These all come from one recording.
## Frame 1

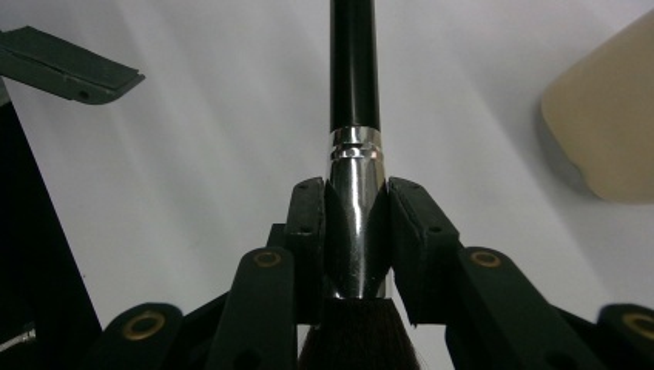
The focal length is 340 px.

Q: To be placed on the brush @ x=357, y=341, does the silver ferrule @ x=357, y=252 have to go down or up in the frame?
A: down
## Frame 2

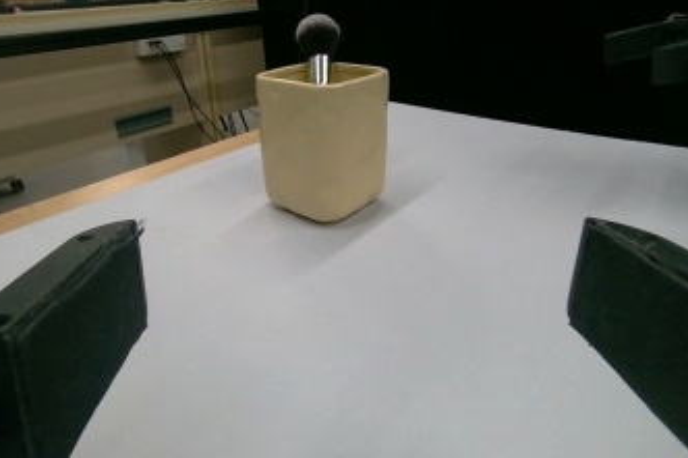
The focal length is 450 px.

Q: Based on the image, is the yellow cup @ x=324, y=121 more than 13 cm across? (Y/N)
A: N
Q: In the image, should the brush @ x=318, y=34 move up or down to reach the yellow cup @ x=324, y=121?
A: down
